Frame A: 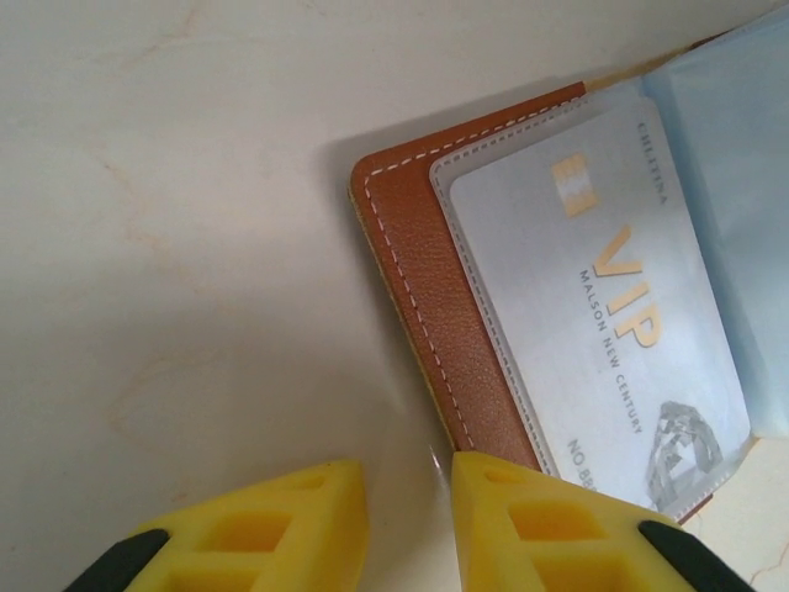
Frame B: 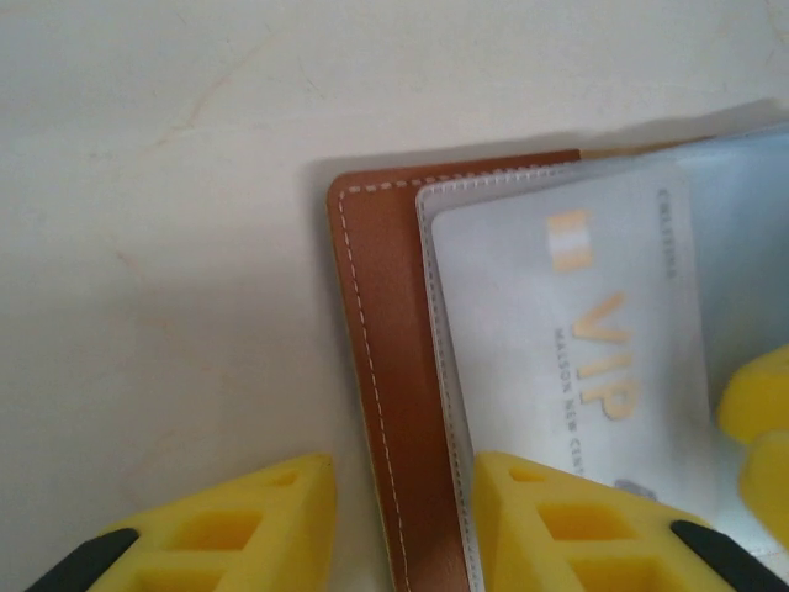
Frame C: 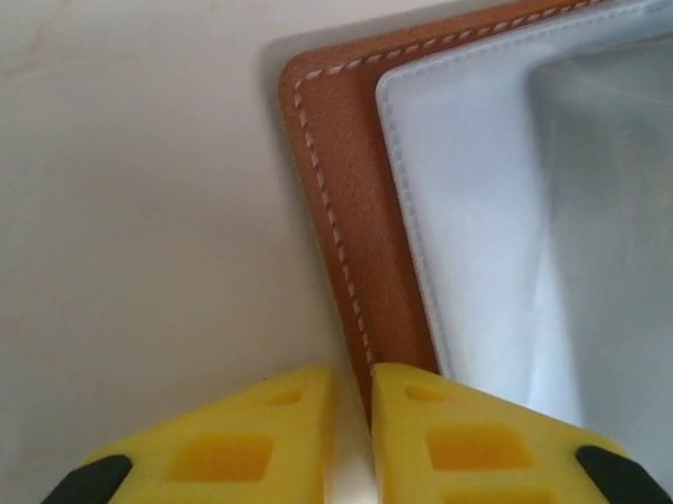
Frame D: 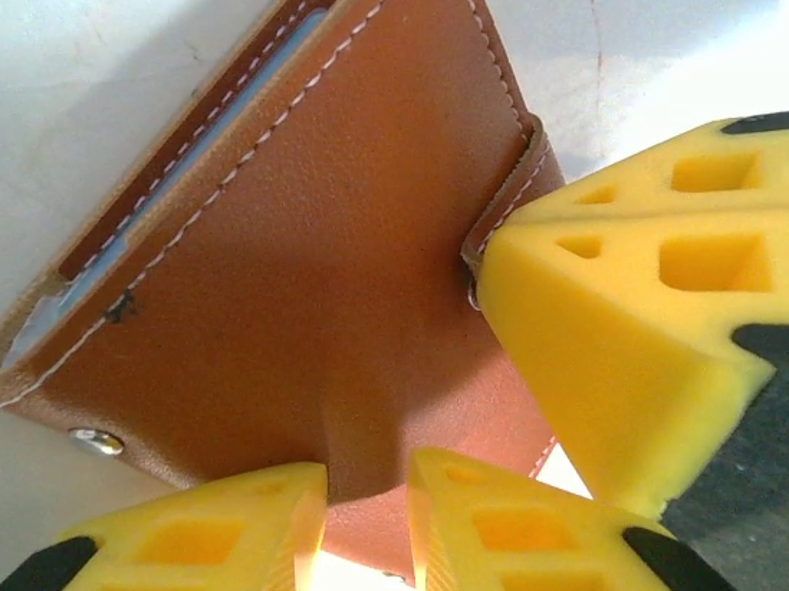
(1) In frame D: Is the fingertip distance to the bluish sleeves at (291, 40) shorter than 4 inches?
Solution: yes
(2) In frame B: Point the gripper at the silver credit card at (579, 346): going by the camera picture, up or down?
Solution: up
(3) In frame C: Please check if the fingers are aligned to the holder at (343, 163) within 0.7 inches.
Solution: no
